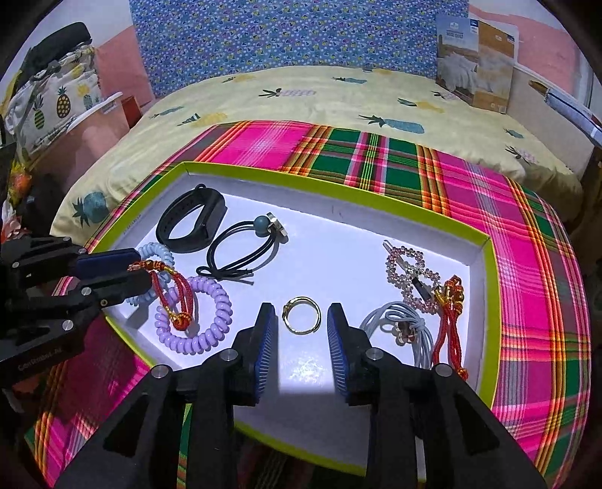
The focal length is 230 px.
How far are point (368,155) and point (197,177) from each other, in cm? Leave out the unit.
18.6
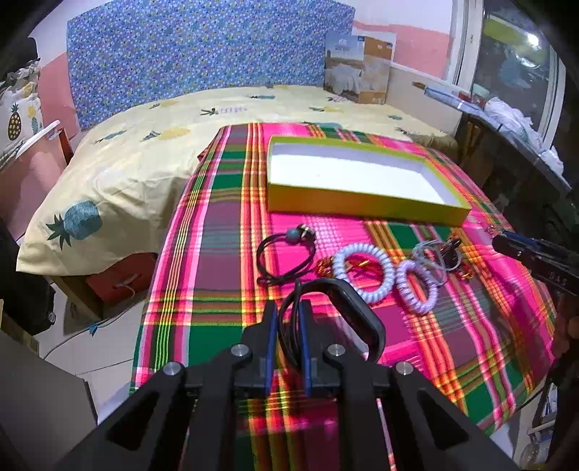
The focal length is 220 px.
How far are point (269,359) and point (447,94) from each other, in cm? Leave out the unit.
86.8
